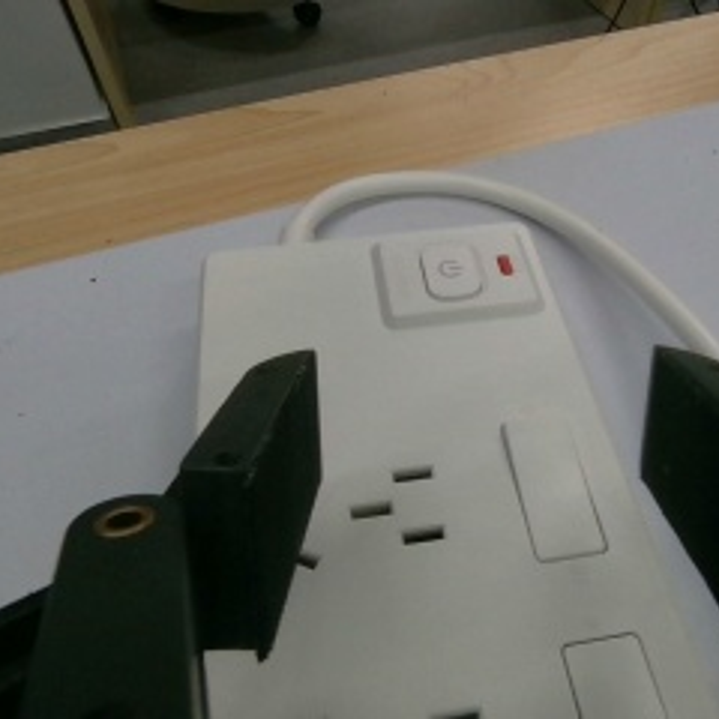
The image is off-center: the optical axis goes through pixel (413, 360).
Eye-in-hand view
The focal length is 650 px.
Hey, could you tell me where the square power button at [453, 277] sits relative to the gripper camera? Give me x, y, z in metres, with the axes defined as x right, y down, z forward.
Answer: (0.010, -0.020, 0.159)
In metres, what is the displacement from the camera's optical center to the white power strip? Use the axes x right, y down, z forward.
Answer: (0.012, 0.043, 0.114)
